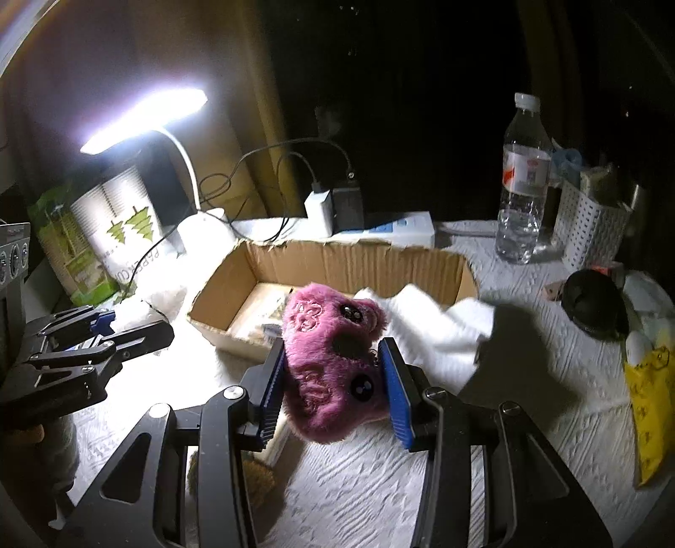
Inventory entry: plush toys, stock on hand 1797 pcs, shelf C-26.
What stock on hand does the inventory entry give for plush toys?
1797 pcs
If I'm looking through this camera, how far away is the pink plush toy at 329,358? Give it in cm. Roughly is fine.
10 cm
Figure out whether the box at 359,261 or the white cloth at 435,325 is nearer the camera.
the white cloth
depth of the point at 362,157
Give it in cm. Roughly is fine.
54 cm
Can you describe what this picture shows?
A black two-fingered gripper holds a fuzzy pink plush toy in front of an open cardboard box on a white-covered table, with a lit lamp, a plastic bottle and other items around it.
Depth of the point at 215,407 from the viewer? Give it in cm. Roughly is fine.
7 cm
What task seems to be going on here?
Moving a plush toy with a gripper, perhaps into or out of the box.
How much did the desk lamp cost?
The photo can't show that.
